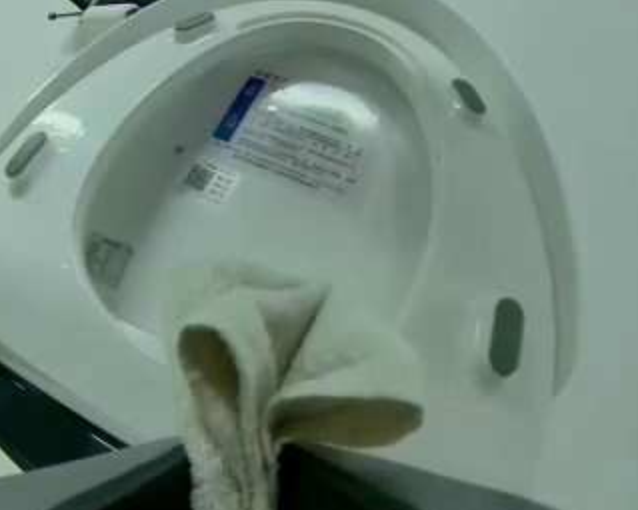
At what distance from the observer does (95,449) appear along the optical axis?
0.12m

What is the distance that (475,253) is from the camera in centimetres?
18.4

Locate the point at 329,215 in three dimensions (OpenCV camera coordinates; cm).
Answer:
(0.8, -3.1, 24.2)

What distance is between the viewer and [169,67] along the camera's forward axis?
19.5 centimetres

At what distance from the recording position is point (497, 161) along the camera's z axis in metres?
0.20

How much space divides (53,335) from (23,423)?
8.2 centimetres

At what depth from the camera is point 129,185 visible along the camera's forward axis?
0.745 ft

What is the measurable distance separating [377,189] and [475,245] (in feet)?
0.31

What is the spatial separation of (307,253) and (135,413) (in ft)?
0.53

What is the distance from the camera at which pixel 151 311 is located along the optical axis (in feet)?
0.68

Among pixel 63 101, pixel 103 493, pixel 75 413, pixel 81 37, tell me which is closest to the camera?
pixel 103 493

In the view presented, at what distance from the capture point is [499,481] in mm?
153

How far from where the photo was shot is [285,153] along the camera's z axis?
0.25 m

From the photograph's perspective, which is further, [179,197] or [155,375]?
[179,197]

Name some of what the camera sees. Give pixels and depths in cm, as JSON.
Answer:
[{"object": "cloth", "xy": [247, 451], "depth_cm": 7.1}, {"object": "seat", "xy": [507, 211], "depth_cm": 19.6}]

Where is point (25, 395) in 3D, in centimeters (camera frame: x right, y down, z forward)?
(-19.4, 9.2, 12.7)

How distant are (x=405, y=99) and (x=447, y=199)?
130mm

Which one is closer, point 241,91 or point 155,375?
point 155,375
